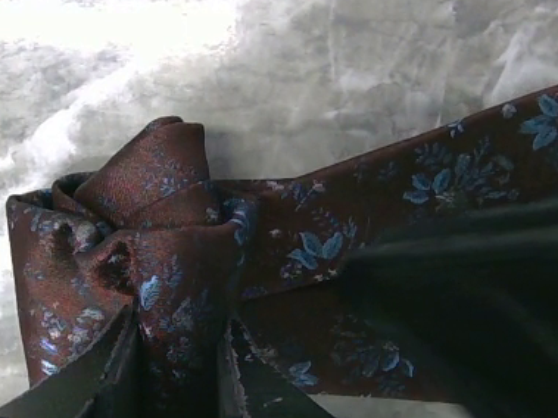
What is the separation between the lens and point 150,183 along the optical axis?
13.9cm

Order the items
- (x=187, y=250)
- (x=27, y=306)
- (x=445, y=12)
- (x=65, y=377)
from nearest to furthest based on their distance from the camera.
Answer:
(x=65, y=377) → (x=187, y=250) → (x=27, y=306) → (x=445, y=12)

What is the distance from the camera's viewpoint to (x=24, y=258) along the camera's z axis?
146 millimetres

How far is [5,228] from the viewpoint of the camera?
0.18 metres

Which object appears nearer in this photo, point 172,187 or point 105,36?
point 172,187

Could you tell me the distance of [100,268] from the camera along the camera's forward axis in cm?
13.5

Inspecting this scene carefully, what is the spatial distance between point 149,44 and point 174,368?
0.315ft

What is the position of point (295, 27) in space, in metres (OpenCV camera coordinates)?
(0.004, -0.051, 0.169)

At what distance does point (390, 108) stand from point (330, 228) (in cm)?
4.0

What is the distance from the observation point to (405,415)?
0.630 feet

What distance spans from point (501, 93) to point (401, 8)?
0.123ft

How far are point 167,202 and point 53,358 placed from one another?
5.6 cm

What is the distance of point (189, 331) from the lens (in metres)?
0.12

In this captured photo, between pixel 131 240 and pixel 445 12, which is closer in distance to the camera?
pixel 131 240

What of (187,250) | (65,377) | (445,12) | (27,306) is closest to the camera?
(65,377)

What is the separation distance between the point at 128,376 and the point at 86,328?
4.1 centimetres

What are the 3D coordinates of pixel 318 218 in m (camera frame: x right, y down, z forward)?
(0.011, 0.003, 0.165)

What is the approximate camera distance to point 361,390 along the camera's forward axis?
0.597 ft

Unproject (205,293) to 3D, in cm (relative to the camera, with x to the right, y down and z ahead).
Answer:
(-1.6, 1.8, 12.3)

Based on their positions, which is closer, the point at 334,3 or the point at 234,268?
the point at 234,268

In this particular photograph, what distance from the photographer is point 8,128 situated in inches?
6.78

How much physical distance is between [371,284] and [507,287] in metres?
0.03

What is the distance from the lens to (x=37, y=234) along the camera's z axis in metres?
0.14
